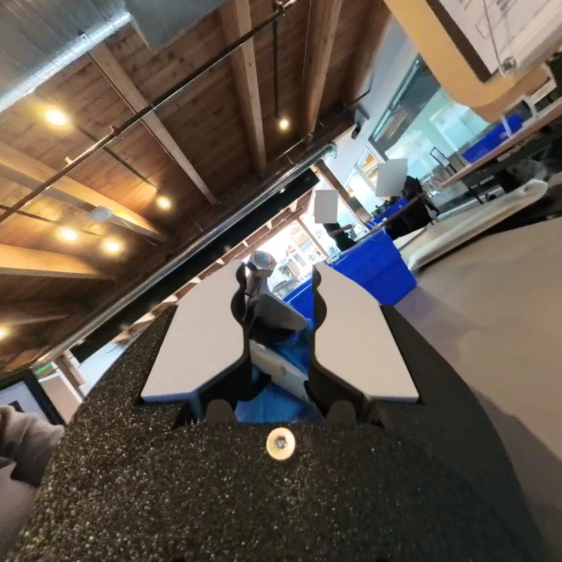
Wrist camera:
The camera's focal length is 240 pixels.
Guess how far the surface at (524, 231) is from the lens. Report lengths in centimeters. About 28.5cm from the camera.
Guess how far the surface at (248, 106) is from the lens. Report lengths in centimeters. About 325.9cm from the camera.
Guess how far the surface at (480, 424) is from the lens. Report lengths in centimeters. About 5.5cm from the camera.
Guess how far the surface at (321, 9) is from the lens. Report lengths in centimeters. About 281.7cm from the camera.
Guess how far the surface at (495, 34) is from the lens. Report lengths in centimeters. About 21.6cm from the camera.
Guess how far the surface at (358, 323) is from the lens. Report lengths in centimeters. About 8.3cm from the camera.
